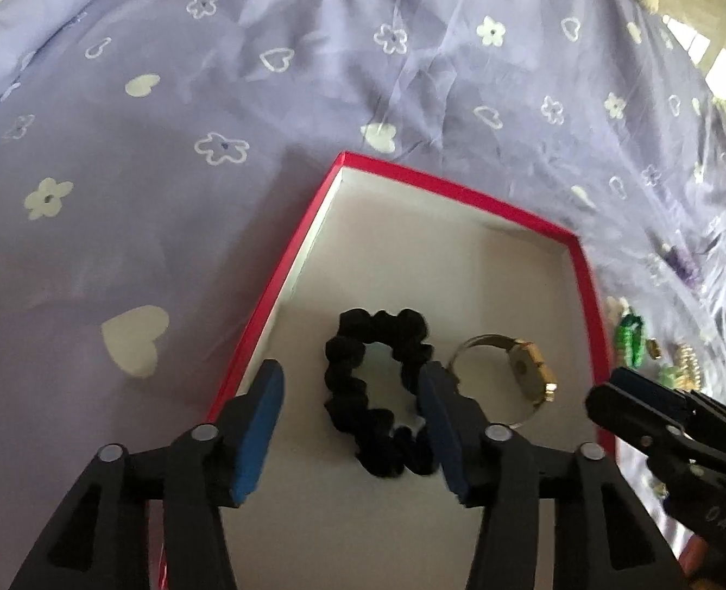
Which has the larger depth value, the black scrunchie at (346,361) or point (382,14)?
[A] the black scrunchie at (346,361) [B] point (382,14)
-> [B] point (382,14)
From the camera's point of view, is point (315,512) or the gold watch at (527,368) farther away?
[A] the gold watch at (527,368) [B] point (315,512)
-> [A] the gold watch at (527,368)
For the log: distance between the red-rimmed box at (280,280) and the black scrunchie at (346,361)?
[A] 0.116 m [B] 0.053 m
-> [B] 0.053 m
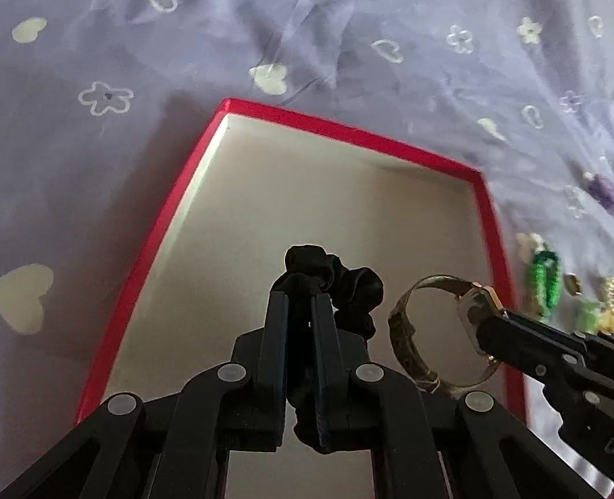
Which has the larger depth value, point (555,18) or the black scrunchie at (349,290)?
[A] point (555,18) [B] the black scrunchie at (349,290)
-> [A] point (555,18)
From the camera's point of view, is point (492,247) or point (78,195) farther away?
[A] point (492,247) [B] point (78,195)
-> [A] point (492,247)
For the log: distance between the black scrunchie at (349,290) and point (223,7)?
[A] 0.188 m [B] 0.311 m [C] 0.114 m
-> [B] 0.311 m
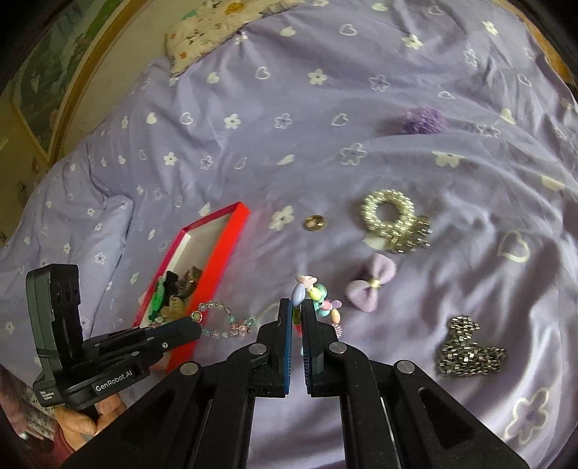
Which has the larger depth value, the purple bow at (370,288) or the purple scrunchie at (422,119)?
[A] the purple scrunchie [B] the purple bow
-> [A] the purple scrunchie
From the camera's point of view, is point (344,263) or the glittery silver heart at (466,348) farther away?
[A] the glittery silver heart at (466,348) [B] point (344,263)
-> [B] point (344,263)
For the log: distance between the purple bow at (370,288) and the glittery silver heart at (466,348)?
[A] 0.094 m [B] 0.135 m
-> [A] 0.094 m
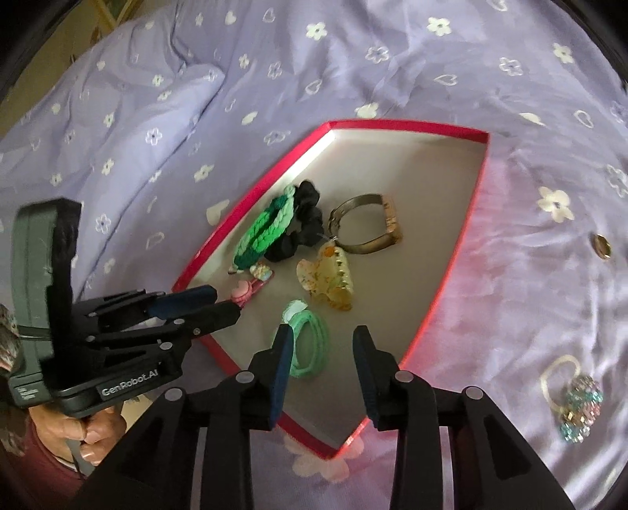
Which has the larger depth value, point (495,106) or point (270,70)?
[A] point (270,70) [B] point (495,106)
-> [A] point (270,70)
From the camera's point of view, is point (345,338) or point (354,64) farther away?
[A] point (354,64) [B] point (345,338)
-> [A] point (354,64)
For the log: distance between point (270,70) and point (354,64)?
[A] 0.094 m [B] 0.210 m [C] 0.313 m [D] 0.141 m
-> [B] 0.210 m
